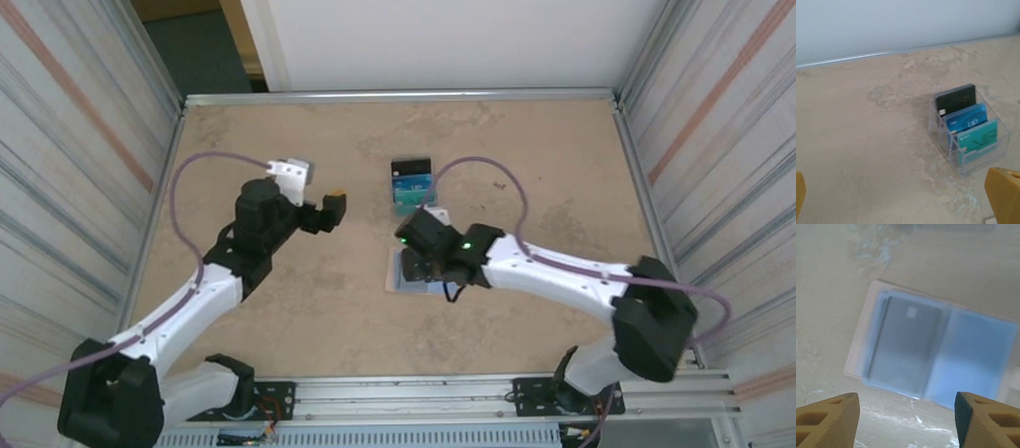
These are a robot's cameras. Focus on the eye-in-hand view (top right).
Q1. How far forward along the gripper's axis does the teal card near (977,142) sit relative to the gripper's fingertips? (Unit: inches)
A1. about 6.9 in

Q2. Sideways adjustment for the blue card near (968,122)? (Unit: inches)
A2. 5.0 in to the right

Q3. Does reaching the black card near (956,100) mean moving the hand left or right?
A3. right

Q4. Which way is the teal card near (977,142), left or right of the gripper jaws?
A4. right

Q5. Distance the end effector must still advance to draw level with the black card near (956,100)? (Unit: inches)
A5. about 8.8 in

